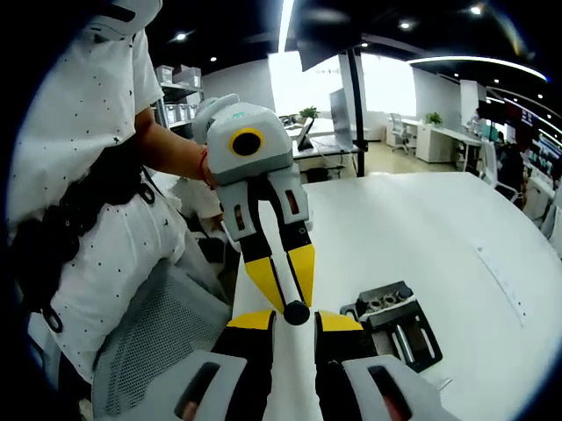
the spot at (270,326) distance from lens = 8.1 cm
sensor-to-spot at (363,204) distance = 52.9 cm
the spot at (183,152) behind the spot at (237,179) (depth) = 9.2 cm
the spot at (204,133) observed depth = 14.5 cm
the spot at (158,163) camera range = 26.9 cm
the spot at (237,179)–the spot at (409,264) distance = 35.8 cm
lens-to-spot at (409,264) distance = 32.0 cm
